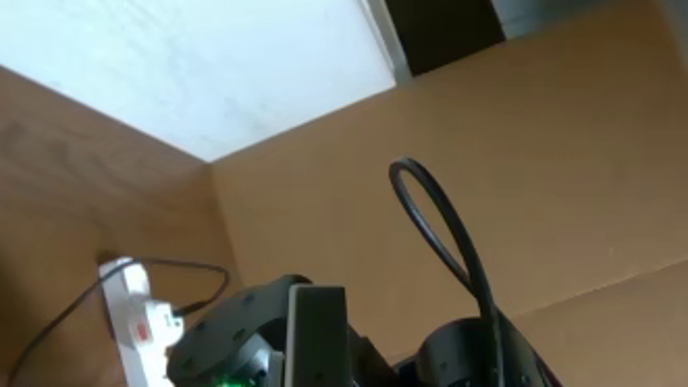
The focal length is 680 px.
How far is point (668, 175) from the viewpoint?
0.99 metres

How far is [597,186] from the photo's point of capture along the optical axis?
1.01 meters

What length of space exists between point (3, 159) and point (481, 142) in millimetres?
691

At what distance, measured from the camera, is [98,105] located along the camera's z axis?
0.85 m

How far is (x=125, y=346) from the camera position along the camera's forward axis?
718mm

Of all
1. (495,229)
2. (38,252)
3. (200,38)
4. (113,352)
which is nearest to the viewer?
(38,252)

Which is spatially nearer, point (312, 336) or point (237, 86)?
point (312, 336)

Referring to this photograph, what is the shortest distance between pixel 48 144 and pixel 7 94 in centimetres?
7.0

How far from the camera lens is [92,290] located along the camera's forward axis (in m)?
0.71

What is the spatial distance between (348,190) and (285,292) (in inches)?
32.74

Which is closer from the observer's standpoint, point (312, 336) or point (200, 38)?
point (312, 336)

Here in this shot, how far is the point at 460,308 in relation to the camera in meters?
1.03

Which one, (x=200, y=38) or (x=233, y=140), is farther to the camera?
(x=233, y=140)

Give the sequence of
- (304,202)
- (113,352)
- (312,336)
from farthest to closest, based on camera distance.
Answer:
(304,202) > (113,352) > (312,336)

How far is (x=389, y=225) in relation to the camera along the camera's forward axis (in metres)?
1.08

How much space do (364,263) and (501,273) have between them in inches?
8.42

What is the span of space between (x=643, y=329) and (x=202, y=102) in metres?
0.70

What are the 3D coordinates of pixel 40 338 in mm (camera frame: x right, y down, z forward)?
(-274, 130, 599)

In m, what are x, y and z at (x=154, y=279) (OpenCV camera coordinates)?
(-0.241, 0.110, 0.854)

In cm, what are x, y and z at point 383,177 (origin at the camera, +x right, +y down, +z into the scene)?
(6.3, -2.5, 109.8)

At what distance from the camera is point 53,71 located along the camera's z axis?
0.74 metres

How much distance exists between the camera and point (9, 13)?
2.017ft

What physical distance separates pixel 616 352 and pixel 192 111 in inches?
27.51
